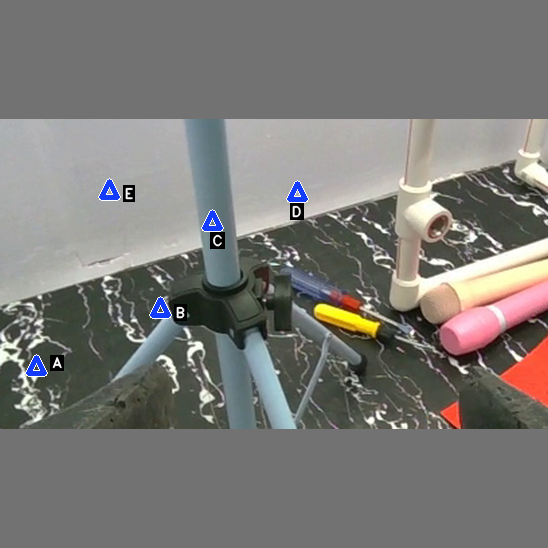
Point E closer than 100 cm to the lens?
yes

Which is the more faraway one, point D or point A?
point D

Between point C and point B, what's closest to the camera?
point C

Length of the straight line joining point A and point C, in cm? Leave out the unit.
44.3

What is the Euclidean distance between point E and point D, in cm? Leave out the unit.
26.9

